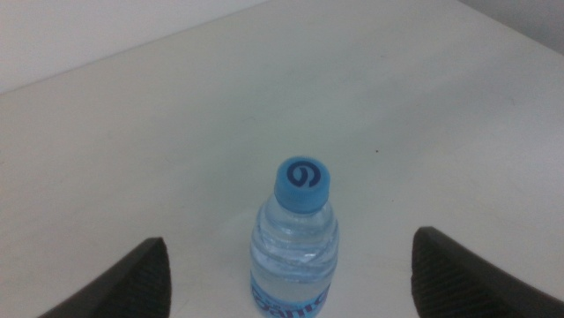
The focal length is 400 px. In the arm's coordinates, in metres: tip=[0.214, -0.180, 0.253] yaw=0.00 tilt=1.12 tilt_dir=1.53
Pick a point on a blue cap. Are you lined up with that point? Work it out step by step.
Blue cap: at (302, 176)
Where the gripper would land if lowered vertically: below the picture
Error right in the picture ~ 0.013 m
Error up in the picture ~ 0.090 m
Picture right, in the arm's axes = (cos(yaw), sin(yaw)) = (cos(0.00), sin(0.00)) = (1.000, 0.000)
Picture up, in the arm's axes = (-sin(yaw), cos(yaw)) = (0.000, 1.000)
Move = error right * picture right + error up * picture up = 0.013 * (1.000, 0.000) + 0.090 * (0.000, 1.000) = (0.013, 0.090) m
Goal = tip + move = (0.214, -0.180) + (0.013, 0.090) = (0.227, -0.090) m
Distance to move = sqrt(0.013**2 + 0.090**2) = 0.091 m
Lined up (within 0.02 m)? 0.091 >= 0.02, so no
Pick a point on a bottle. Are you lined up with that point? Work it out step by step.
Bottle: at (294, 238)
Where the gripper would land if lowered vertically: below the picture
Error right in the picture ~ 0.011 m
Error up in the picture ~ 0.076 m
Picture right, in the arm's axes = (cos(yaw), sin(yaw)) = (cos(0.00), sin(0.00)) = (1.000, 0.000)
Picture up, in the arm's axes = (-sin(yaw), cos(yaw)) = (0.000, 1.000)
Move = error right * picture right + error up * picture up = 0.011 * (1.000, 0.000) + 0.076 * (0.000, 1.000) = (0.011, 0.076) m
Goal = tip + move = (0.214, -0.180) + (0.011, 0.076) = (0.225, -0.104) m
Distance to move = sqrt(0.011**2 + 0.076**2) = 0.077 m
Lined up (within 0.02 m)? 0.077 >= 0.02, so no
